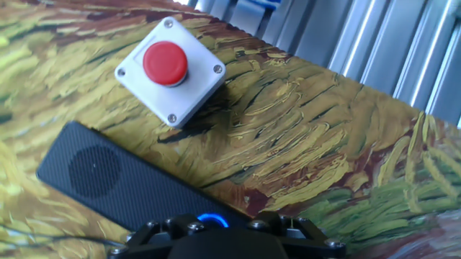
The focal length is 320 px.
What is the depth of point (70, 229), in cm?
33.0
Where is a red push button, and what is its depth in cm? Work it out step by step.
Pixel: (170, 70)
Endpoints: (142, 63), (186, 63)
Size in the image = 186 - 142 = 44 px
Physical size ≈ 3.3 cm
Depth = focal length × physical size / size in the image = 320 × 3.3 / 44 = 24.0 cm
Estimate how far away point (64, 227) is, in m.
0.330
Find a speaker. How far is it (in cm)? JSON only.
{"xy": [119, 183], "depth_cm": 28.2}
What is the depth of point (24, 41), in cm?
33.9
